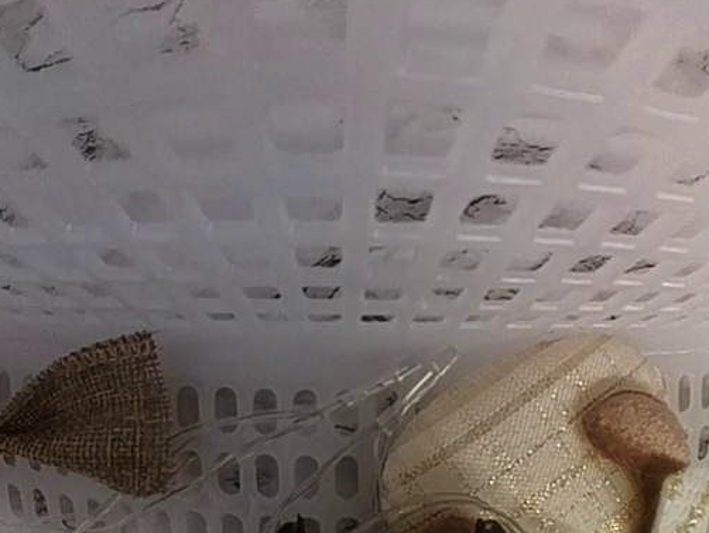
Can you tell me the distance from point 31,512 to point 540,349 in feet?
0.47

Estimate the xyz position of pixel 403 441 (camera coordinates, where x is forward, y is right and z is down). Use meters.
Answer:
(0.095, 0.010, 0.037)

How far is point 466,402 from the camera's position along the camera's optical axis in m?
0.09

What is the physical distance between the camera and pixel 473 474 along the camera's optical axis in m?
0.09

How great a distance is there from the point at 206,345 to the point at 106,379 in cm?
2.5

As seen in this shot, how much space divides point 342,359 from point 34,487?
3.74 inches

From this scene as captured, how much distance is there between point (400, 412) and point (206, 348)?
0.05 meters

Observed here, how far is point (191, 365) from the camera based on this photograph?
106 millimetres

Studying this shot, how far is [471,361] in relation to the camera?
0.10 metres

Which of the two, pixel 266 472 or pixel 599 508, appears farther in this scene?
pixel 266 472

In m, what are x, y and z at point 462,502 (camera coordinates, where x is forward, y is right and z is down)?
(0.086, 0.021, 0.047)

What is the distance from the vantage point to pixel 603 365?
9.3 cm

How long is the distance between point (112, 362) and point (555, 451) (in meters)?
0.10

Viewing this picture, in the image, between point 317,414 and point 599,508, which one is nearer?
point 599,508

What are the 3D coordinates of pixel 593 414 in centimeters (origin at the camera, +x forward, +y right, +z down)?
(9.0, 5.1, 3.1)

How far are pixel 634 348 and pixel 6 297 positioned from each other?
0.482 feet

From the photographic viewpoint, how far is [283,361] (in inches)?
4.25

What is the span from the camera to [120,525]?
0.10 meters

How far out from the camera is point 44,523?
0.332 feet

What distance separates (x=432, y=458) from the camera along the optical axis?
9.0 centimetres
